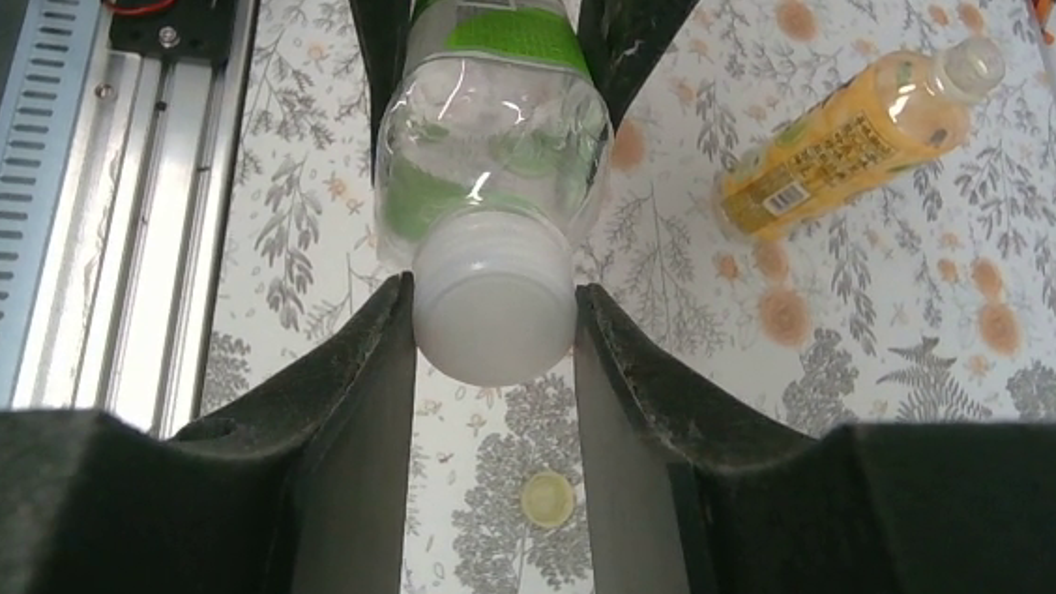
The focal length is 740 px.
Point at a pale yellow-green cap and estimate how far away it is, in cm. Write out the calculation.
Pixel: (547, 501)
Opposite edges: (547, 469), (547, 527)
Size in pixels = 527 - 469 = 58 px
Physical size ≈ 3.3 cm
Depth = focal length · physical size / size in pixels = 740 · 3.3 / 58 = 42.1 cm
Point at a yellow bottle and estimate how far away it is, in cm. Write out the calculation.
Pixel: (850, 141)
Opposite edges: (838, 88), (884, 182)
Size in pixels = √((884 - 838)² + (182 - 88)²) = 105 px
Physical size ≈ 5.9 cm
Depth = focal length · physical size / size in pixels = 740 · 5.9 / 105 = 41.6 cm
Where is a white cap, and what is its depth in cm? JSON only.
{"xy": [491, 319], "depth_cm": 13.8}
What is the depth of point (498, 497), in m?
0.43
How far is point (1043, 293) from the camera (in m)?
0.60
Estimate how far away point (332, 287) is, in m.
0.44
